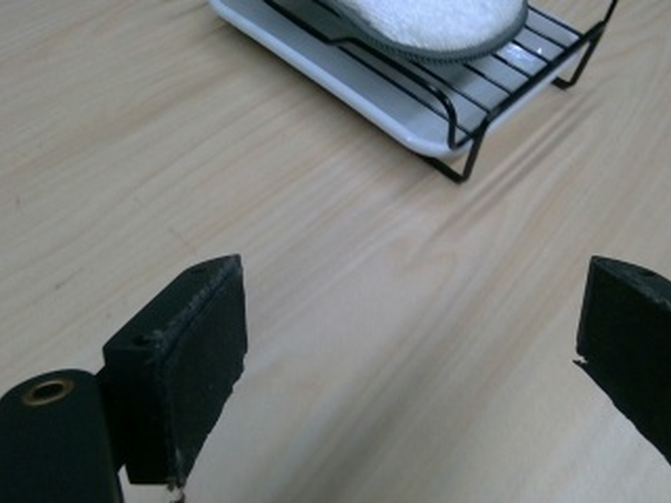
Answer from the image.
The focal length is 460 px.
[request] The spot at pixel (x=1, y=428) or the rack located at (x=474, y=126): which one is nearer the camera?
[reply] spot at pixel (x=1, y=428)
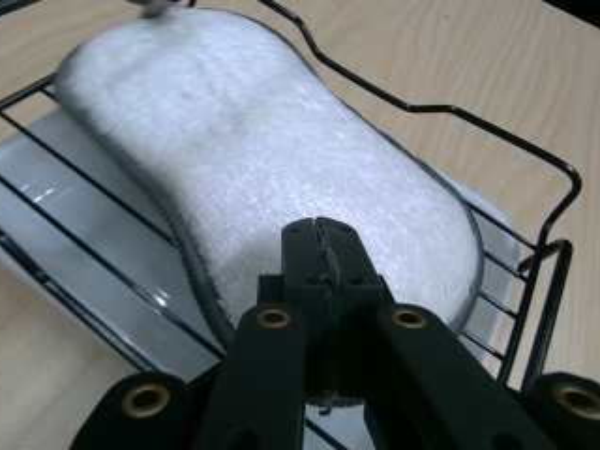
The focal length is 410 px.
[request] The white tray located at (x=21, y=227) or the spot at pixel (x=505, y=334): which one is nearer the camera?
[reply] white tray located at (x=21, y=227)
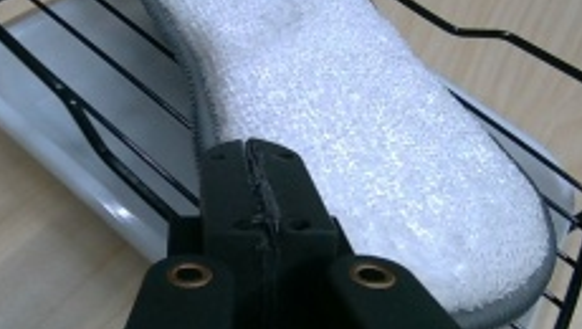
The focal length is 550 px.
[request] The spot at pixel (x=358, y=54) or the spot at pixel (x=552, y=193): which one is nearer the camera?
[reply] spot at pixel (x=358, y=54)
